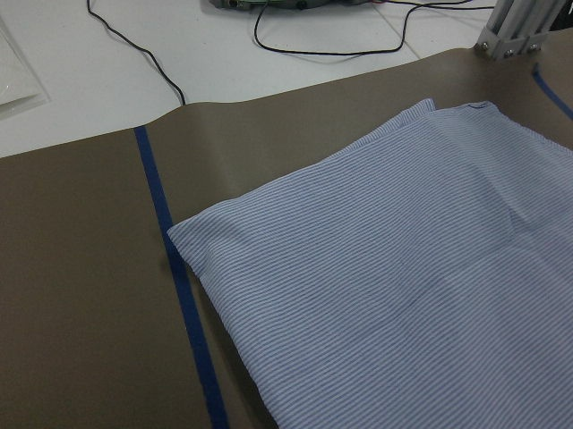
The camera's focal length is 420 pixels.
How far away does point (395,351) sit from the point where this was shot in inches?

10.7 inches, roughly.

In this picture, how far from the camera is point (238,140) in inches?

I'd say 14.6 inches.

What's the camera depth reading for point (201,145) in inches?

Somewhere near 14.3 inches.

